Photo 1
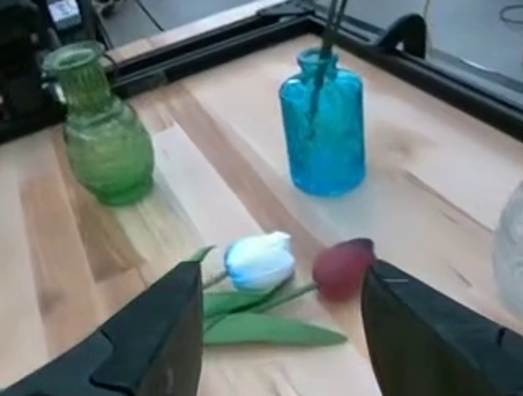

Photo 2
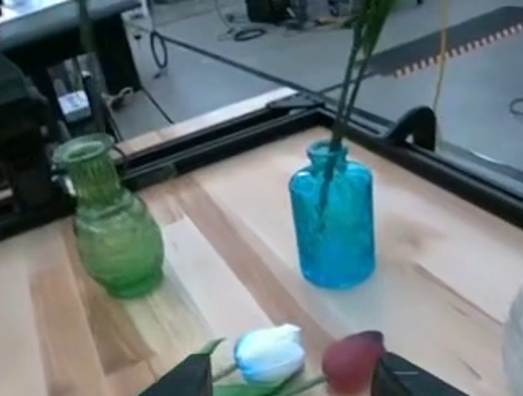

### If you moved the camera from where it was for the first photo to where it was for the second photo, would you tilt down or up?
Up

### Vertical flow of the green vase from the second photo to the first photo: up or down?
Up

